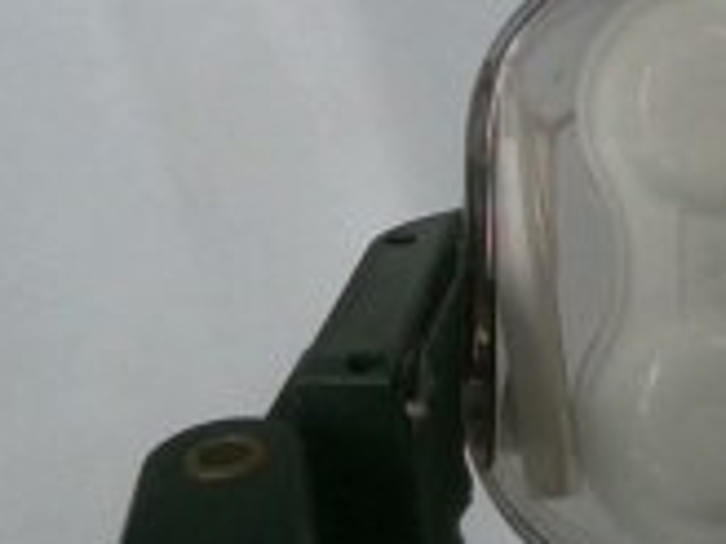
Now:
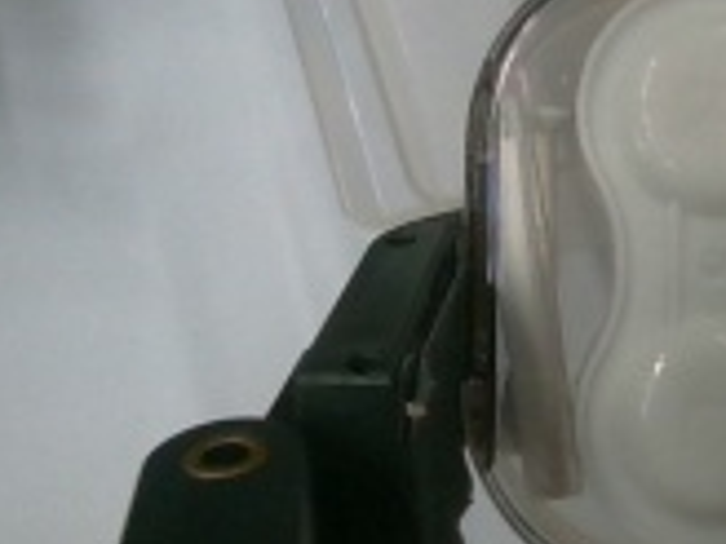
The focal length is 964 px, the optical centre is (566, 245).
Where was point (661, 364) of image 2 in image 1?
moved
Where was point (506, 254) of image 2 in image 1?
moved
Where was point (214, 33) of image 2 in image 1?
out of view
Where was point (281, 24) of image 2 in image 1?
out of view
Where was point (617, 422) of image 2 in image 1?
moved
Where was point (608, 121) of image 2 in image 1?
moved
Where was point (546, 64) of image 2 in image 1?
moved
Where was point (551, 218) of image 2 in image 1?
moved
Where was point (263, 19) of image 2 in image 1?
out of view
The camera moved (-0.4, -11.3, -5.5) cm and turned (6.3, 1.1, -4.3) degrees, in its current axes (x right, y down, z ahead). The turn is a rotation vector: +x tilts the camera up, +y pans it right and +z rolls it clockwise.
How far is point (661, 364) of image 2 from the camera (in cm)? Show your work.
In image 1: it moved, so can't triangulate
Depth: about 8.1 cm
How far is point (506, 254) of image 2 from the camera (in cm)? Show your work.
In image 1: it moved, so can't triangulate
Depth: about 8.3 cm
